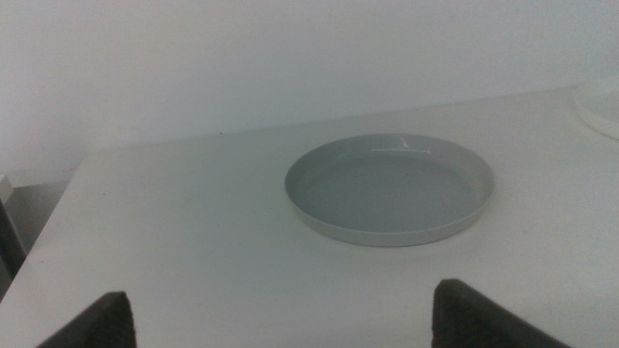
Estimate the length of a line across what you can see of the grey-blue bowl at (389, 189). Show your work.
Actual size ≈ 18.7 cm
Edges: (285, 190), (492, 190)
Apparent size = 492 - 285 = 207 px
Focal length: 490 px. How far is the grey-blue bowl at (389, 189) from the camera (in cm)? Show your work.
Distance from the camera = focal length · actual size / apparent size = 490 · 18.7 / 207 = 44.3 cm
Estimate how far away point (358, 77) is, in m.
0.615
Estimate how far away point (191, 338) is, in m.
0.339
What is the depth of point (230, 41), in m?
0.584
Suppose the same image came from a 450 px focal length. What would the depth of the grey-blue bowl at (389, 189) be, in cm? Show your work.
Distance from the camera = focal length · actual size / apparent size = 450 · 18.7 / 207 = 40.7 cm
